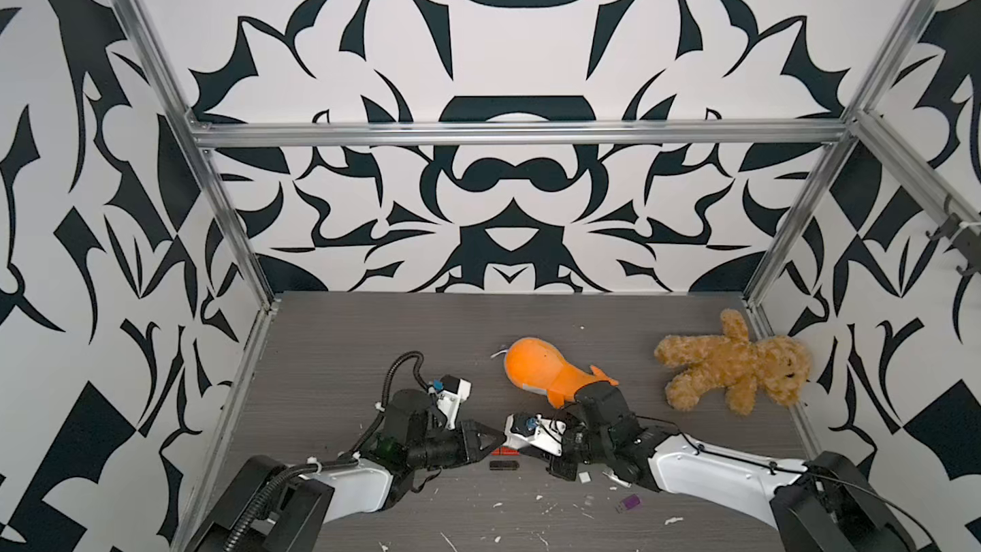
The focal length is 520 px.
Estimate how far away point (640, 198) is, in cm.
107.9
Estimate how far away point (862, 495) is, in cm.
47.9
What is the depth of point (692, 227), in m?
1.130
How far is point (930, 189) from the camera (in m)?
0.749
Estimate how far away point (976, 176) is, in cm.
70.9
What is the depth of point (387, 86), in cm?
88.9
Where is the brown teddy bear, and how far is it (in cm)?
(776, 368), 100.0 cm
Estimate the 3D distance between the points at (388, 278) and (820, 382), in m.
0.957
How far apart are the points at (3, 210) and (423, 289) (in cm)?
77.1
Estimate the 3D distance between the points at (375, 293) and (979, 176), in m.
1.088
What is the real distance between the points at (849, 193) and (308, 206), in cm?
107.2
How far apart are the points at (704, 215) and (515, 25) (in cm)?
55.7
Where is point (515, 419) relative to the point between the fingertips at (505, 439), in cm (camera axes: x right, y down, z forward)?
1.1, -4.7, -10.4
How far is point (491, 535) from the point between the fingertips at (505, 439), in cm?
16.6
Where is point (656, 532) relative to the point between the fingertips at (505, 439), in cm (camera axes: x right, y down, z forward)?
25.7, 16.0, 0.5
